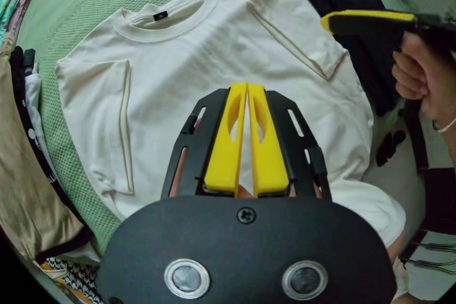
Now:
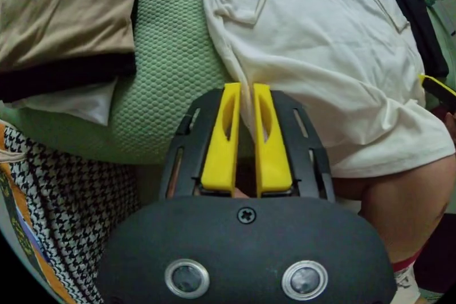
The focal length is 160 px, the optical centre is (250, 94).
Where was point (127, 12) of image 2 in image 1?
[61, 207]
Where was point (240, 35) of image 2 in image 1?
[129, 203]
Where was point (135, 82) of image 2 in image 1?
[97, 239]
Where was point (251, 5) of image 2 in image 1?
[122, 173]
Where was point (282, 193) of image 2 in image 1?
on the gripper
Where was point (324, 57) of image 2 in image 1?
hidden
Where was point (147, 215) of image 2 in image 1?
on the gripper
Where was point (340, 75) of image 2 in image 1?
hidden
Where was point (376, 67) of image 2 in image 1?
hidden
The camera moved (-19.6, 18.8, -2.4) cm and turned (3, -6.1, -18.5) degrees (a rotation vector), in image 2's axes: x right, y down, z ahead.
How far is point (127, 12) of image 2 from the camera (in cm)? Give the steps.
Same point in image 1: (61, 207)
Lens distortion: too large to triangulate
Depth by eye: about 14.4 cm
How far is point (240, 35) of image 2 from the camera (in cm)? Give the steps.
Same point in image 1: (129, 203)
Lens distortion: too large to triangulate
Depth by eye: about 20.2 cm
